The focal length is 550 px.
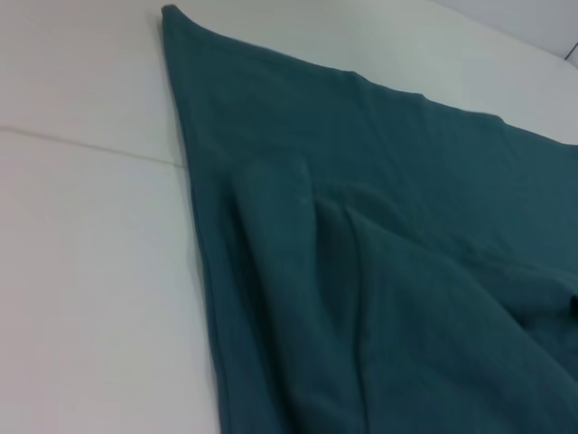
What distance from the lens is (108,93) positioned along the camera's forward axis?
33.9 cm

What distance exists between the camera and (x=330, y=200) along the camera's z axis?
0.354m

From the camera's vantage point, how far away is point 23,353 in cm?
19.9

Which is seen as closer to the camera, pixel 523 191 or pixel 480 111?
pixel 523 191

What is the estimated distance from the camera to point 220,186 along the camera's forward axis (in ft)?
1.036

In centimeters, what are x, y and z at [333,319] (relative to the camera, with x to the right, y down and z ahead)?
(2.5, 4.9, 27.5)

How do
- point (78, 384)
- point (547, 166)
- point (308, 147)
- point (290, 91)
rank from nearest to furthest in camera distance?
1. point (78, 384)
2. point (308, 147)
3. point (290, 91)
4. point (547, 166)

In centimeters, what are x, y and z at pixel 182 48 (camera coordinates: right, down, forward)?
(-7.5, -13.0, 41.7)

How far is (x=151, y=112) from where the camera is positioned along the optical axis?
0.344 metres

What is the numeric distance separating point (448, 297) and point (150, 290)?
0.181 m

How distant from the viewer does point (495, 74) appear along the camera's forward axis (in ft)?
2.473

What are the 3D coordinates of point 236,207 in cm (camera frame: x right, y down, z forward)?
(-2.6, -0.7, 30.8)

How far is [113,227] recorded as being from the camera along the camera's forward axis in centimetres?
26.1

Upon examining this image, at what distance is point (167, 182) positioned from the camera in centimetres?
30.2

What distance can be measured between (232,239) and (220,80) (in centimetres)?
16.7

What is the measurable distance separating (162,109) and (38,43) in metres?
0.085

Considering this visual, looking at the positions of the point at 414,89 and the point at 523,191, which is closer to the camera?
the point at 523,191

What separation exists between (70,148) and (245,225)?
99mm

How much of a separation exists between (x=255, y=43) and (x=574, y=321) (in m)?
0.335

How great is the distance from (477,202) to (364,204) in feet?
0.408

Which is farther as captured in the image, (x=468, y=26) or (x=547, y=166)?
(x=468, y=26)

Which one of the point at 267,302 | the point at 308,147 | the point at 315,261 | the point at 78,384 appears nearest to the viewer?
the point at 78,384

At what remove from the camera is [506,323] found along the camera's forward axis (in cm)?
33.6
